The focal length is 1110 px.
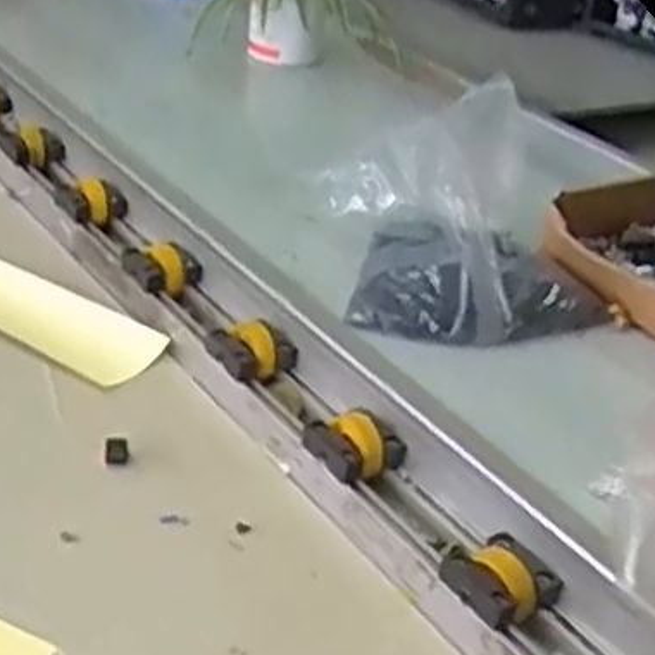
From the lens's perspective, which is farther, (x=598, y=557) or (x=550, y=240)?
(x=550, y=240)

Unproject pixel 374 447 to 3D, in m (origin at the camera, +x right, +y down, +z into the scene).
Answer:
(0.032, 0.082, 0.758)

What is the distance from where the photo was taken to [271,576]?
0.72m

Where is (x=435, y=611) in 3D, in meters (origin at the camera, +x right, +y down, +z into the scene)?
(0.068, 0.179, 0.695)

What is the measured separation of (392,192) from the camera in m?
0.94

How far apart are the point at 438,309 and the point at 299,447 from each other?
15.5 centimetres

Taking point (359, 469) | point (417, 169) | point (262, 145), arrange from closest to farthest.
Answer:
point (359, 469) → point (417, 169) → point (262, 145)

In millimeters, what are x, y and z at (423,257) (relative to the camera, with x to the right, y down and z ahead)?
(78, -57, 911)

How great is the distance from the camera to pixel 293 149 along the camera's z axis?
1.44 metres

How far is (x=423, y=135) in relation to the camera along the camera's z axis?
96.5 centimetres

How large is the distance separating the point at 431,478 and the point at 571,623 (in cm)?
15.4

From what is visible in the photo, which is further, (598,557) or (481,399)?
(481,399)

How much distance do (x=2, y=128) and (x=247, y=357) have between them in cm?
53.3

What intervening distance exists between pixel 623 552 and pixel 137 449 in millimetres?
374

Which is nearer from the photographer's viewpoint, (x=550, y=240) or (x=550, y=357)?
(x=550, y=357)

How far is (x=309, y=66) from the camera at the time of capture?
1.47m

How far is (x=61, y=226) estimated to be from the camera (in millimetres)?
1101

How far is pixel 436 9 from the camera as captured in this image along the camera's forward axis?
1990 mm

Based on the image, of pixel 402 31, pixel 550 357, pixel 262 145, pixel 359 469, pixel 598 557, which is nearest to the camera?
pixel 598 557

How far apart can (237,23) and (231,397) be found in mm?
731

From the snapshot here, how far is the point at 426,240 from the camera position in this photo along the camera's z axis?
3.094 ft

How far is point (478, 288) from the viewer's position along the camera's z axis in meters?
0.83

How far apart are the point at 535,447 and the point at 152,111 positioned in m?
0.86
